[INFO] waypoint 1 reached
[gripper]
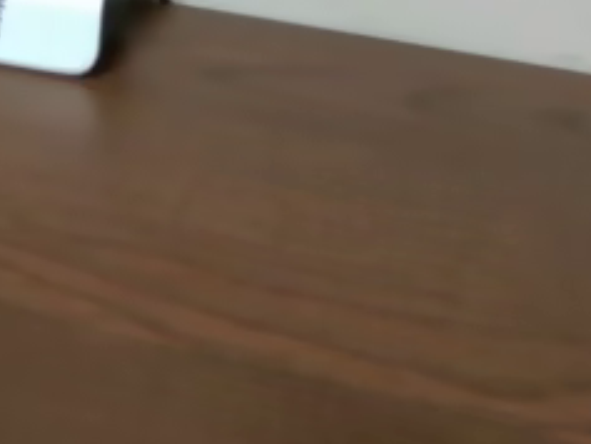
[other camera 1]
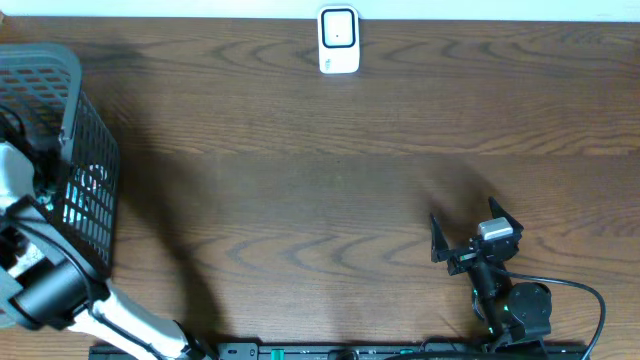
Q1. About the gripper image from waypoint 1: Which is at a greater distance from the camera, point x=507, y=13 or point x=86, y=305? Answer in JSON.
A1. {"value": "point x=507, y=13"}

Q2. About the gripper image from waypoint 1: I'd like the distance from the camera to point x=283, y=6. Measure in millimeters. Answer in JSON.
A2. {"value_mm": 595}

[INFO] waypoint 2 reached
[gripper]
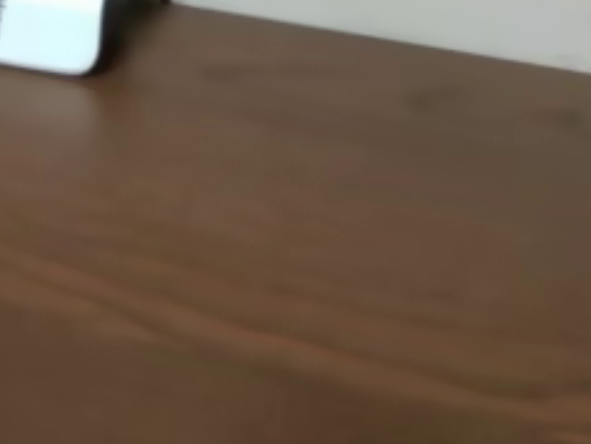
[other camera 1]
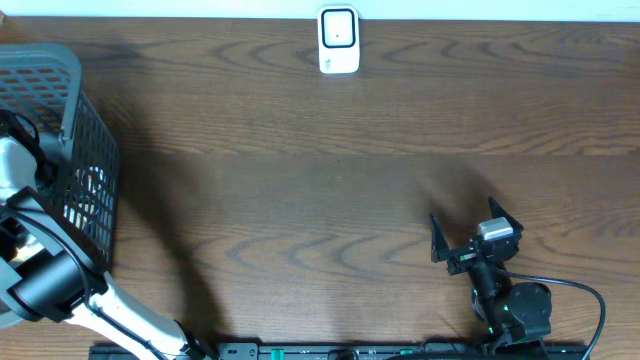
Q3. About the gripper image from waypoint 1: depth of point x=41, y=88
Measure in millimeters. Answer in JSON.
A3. {"value_mm": 476}

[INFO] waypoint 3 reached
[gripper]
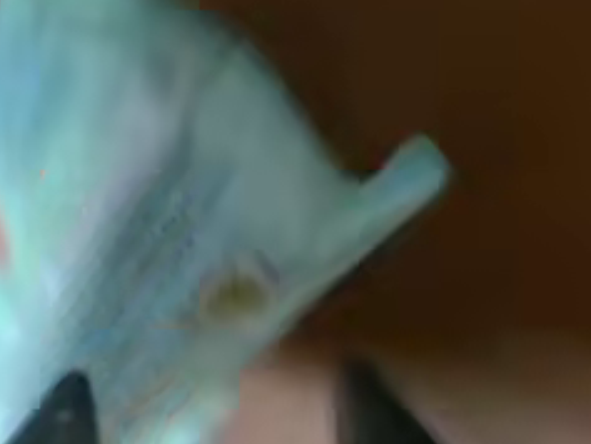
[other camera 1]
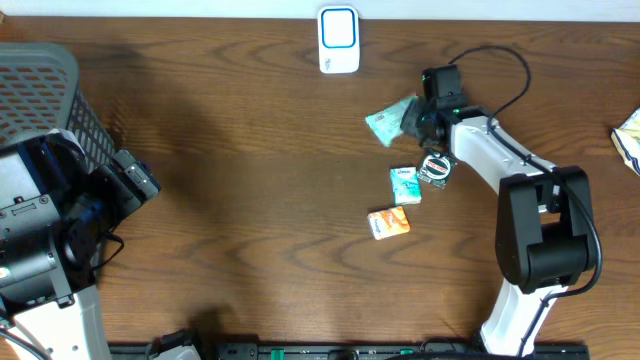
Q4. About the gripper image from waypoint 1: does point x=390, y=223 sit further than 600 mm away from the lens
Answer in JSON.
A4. {"value": false}

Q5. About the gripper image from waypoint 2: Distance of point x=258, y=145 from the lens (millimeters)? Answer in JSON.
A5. {"value_mm": 455}

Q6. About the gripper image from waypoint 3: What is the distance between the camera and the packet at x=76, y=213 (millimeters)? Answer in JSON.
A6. {"value_mm": 132}

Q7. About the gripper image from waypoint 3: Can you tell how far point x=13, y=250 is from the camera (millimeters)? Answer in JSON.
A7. {"value_mm": 134}

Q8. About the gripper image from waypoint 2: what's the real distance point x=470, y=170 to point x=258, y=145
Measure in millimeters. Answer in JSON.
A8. {"value_mm": 118}

